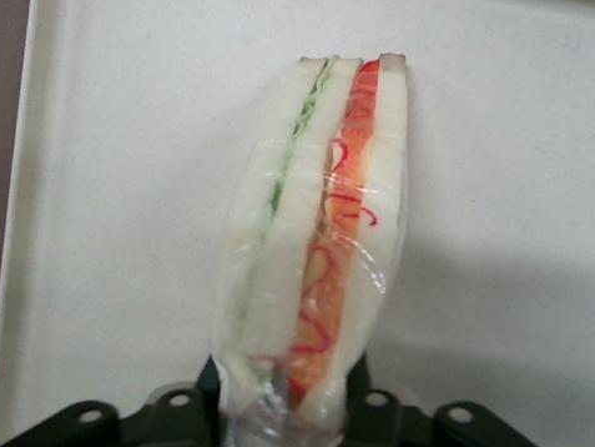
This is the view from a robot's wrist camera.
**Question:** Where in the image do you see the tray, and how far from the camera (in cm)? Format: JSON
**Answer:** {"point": [550, 149], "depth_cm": 19.9}

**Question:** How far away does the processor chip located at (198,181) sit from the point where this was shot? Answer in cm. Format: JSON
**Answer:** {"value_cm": null}

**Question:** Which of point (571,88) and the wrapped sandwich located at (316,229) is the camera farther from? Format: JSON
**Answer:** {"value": "point (571,88)"}

